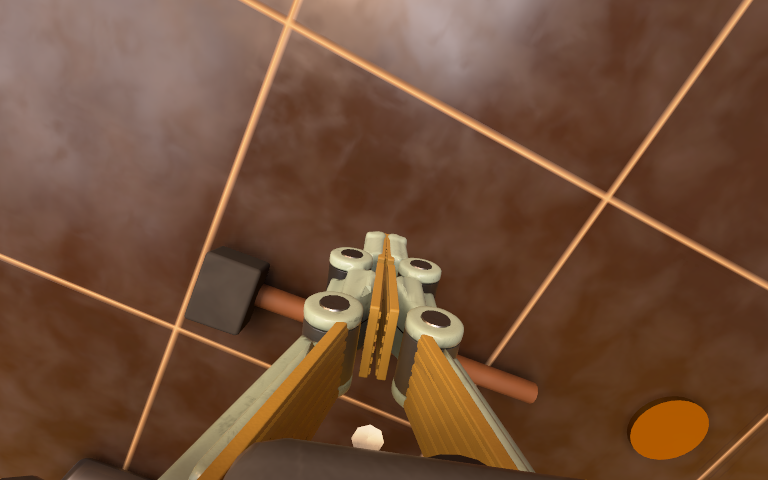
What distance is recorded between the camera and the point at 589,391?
1.040ft

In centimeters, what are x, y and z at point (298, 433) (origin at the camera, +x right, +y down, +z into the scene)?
(-2.3, 5.2, 9.7)

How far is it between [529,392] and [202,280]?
0.27 metres

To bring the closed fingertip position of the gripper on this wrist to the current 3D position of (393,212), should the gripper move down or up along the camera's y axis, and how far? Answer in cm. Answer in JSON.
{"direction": "up", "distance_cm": 3.8}

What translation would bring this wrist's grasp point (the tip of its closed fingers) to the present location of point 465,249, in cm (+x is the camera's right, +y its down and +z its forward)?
(6.3, -1.0, 7.2)

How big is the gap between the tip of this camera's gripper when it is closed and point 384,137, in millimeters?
100

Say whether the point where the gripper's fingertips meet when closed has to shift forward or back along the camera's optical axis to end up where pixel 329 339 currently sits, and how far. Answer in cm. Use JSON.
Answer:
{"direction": "back", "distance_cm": 9.6}

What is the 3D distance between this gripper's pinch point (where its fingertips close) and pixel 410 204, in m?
0.08

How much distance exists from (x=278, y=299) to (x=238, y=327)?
34 mm

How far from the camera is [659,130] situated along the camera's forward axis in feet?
0.81

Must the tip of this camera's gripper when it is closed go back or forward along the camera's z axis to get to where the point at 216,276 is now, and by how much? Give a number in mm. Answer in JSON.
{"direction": "forward", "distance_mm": 46}

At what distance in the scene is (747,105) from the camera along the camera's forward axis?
0.795 feet

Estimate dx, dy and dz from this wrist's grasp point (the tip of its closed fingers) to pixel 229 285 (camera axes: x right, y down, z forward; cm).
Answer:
(-10.7, 1.4, 4.8)

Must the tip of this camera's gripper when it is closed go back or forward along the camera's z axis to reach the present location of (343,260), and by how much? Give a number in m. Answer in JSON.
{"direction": "back", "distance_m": 0.038}

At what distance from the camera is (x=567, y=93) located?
0.24m

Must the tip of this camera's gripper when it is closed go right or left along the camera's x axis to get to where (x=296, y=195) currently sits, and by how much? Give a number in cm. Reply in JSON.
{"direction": "left", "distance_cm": 6.3}

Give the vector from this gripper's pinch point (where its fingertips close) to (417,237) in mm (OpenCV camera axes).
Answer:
(26, -19, 69)

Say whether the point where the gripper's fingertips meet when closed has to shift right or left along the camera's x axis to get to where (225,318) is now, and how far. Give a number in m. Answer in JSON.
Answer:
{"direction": "left", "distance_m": 0.111}

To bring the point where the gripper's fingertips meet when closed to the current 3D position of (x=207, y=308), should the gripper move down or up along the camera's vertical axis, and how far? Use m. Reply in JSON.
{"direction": "down", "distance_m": 0.030}

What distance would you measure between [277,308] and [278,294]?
0.035ft
